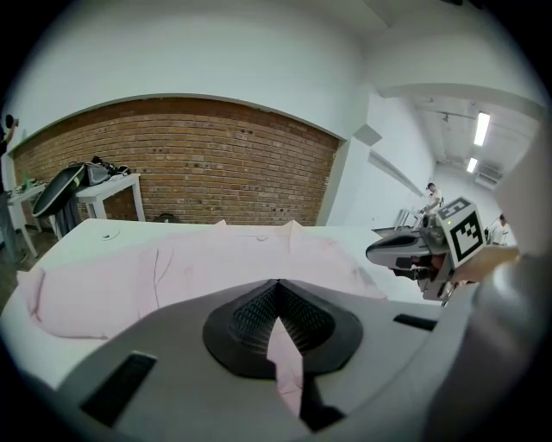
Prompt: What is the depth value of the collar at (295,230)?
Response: 0.38 metres

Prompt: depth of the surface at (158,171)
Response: 0.90 metres

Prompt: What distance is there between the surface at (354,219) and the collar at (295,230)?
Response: 2.31 metres

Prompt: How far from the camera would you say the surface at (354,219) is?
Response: 2.20 metres

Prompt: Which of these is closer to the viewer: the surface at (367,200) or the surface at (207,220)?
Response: the surface at (207,220)

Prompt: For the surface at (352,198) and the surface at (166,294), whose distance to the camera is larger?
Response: the surface at (352,198)

